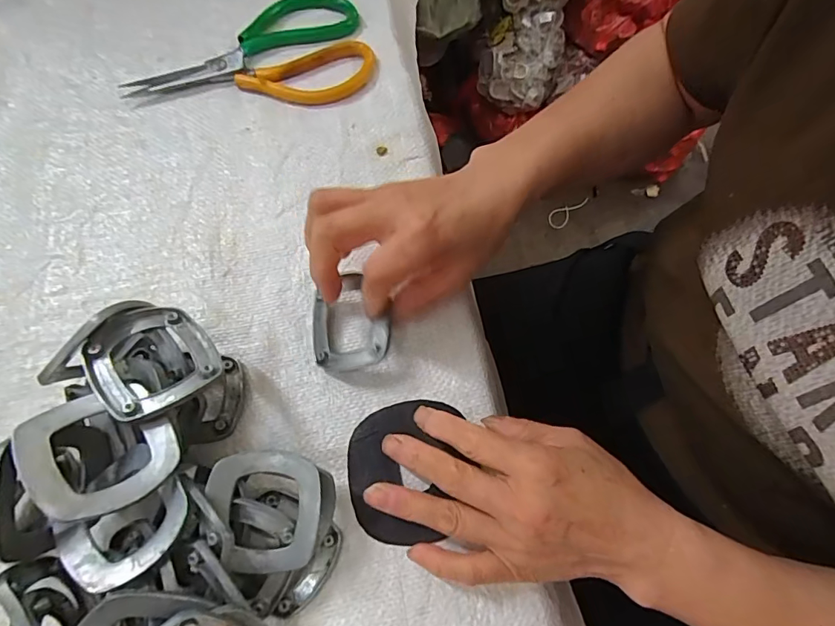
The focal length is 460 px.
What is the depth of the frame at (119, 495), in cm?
22.1
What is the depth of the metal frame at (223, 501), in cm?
24.1
